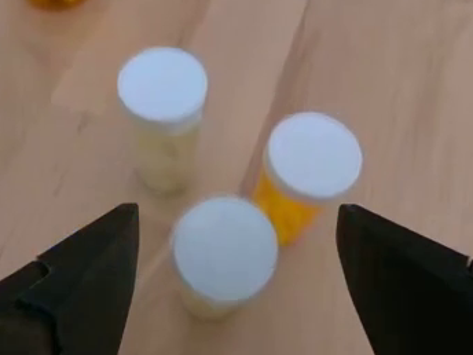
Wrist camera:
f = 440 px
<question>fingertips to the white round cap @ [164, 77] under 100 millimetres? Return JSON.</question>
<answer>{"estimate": true}</answer>
